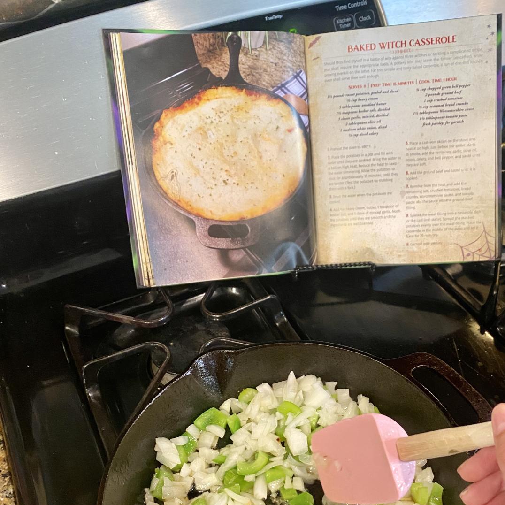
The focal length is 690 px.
Grasp planning: width of the cookbook page seen at (214, 153)?
Answer: I'd estimate 17.9 centimetres.
Ignore everything else; how wide is the recipe page seen at (407, 141)?
Answer: 18.4 centimetres or so.
Find the depth of the recipe page seen at (407, 141).
Answer: Somewhere near 68.0 centimetres.
